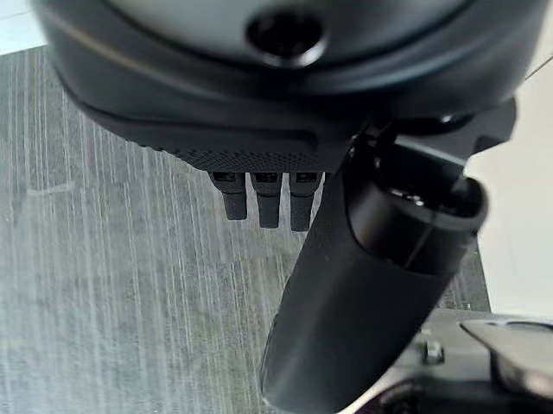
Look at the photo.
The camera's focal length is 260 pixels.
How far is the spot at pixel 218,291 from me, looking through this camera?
0.548 m
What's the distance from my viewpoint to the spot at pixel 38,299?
0.547 m
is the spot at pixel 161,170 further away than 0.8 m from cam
No
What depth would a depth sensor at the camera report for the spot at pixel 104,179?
0.566 m
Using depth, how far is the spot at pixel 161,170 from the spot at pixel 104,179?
0.122 m
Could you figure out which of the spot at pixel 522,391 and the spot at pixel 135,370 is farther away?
The spot at pixel 135,370
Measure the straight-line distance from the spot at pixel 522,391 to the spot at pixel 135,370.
0.655 m
